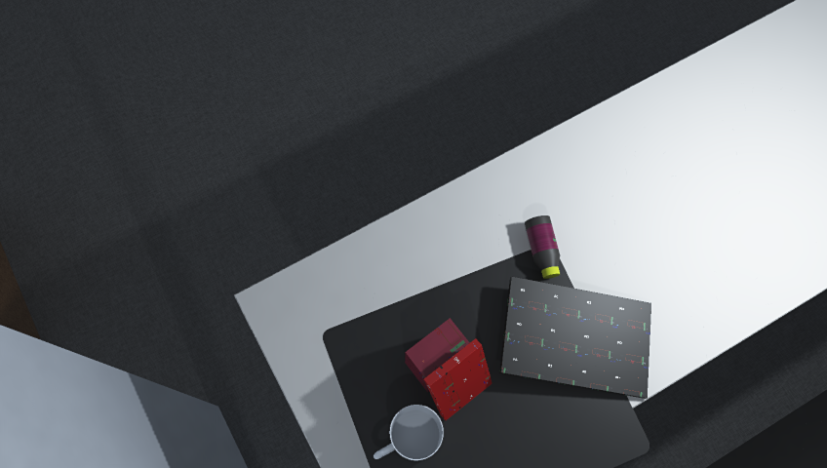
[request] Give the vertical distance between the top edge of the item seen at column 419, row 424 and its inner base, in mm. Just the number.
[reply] 77
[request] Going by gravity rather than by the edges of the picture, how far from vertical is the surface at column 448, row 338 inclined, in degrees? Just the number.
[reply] 90
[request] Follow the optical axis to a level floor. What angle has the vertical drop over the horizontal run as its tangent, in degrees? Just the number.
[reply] 72
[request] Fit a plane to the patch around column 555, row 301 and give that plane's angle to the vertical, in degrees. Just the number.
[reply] 81
